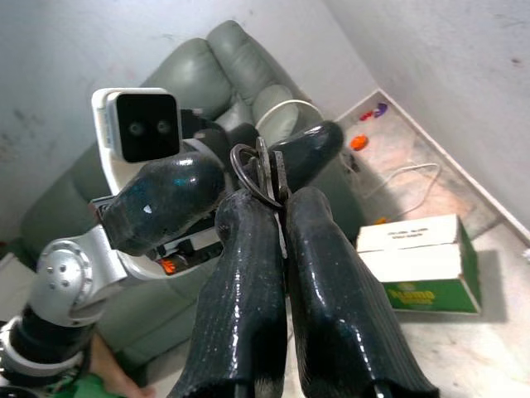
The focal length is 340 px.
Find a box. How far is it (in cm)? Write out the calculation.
Pixel: (422, 259)
Edges: (413, 220), (422, 310)
Apparent span = √((422 − 413)² + (310 − 220)²) = 90 px
Actual span ≈ 22.7 cm
Depth = focal length × actual span ÷ apparent span = 340 × 22.7 ÷ 90 = 85.8 cm
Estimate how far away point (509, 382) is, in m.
0.691
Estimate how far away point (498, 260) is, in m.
0.827
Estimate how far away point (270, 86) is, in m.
1.135
